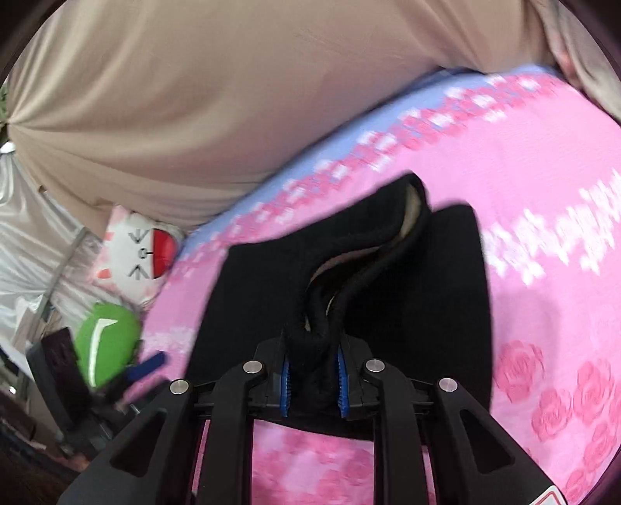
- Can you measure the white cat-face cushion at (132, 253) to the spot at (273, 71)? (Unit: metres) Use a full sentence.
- The distance separating the white cat-face cushion at (132, 253) and the spot at (273, 71) is roughly 0.804 m.
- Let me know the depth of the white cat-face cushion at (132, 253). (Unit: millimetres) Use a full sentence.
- Seen from the camera, the white cat-face cushion at (132, 253) lies at a depth of 725 mm.
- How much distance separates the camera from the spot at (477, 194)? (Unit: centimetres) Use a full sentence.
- In camera coordinates, the spot at (477, 194) has a depth of 18.2 cm.
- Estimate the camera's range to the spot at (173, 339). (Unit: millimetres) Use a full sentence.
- The z-distance from the camera to the spot at (173, 339) is 416 mm.
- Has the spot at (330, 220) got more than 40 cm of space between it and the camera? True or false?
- False
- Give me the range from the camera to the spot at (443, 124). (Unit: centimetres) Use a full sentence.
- The spot at (443, 124) sits 27.1 cm from the camera.
